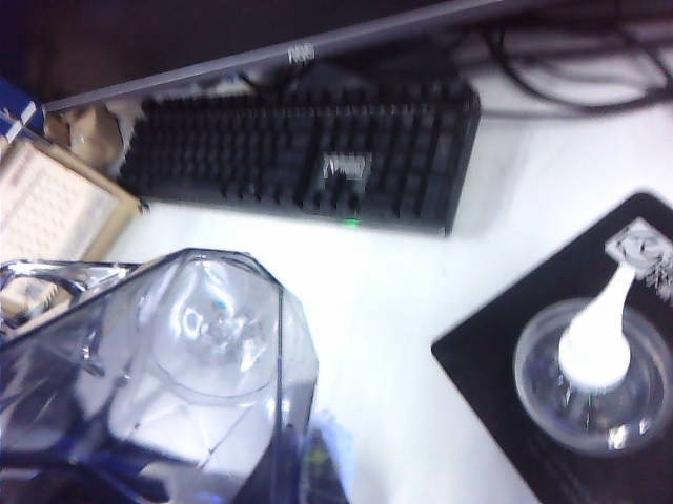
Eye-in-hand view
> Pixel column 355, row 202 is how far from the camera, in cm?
approx. 42.5 cm
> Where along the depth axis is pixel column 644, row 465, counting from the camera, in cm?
approx. 30.2 cm
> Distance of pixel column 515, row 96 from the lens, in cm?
approx. 44.3 cm
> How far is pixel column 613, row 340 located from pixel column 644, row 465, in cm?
approx. 15.4 cm
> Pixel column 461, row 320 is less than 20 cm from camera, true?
no
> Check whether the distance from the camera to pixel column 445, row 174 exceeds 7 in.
yes
